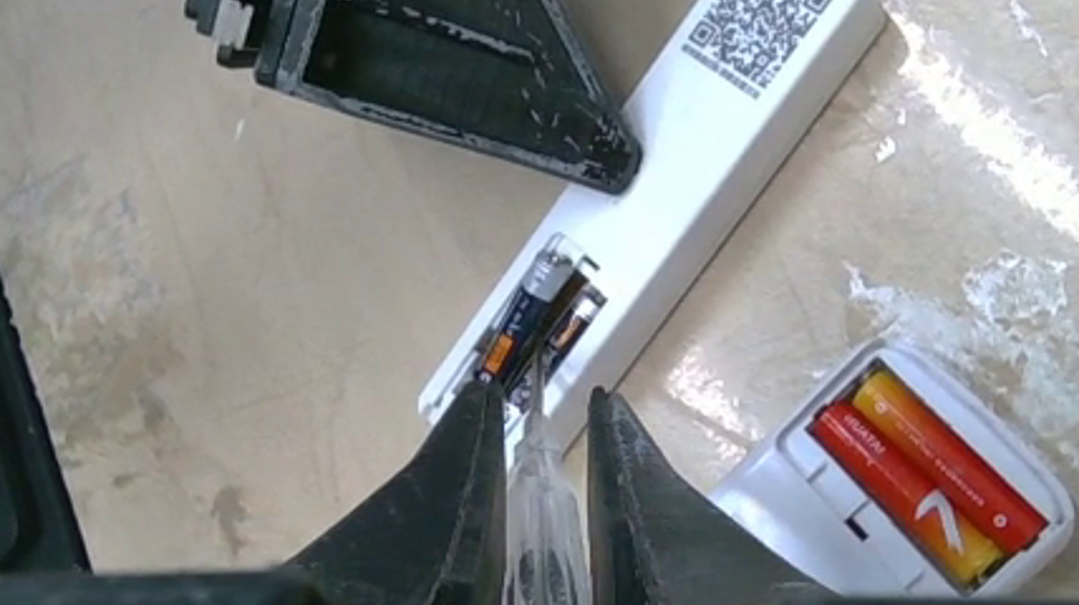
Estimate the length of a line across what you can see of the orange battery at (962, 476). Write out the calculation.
True size ≈ 4.3 cm
Opposite edges: (865, 379), (1029, 543)
Size in pixels = sqrt((1029 - 865)^2 + (543 - 379)^2) = 232 px
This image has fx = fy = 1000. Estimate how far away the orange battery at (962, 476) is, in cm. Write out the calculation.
Depth = focal length * true size / size in pixels = 1000 * 4.3 / 232 = 18.5 cm
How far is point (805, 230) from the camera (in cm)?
23.2
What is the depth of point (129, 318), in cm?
36.9
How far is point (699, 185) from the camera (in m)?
0.226
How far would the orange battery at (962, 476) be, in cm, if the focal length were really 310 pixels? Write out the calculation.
Depth = focal length * true size / size in pixels = 310 * 4.3 / 232 = 5.7 cm
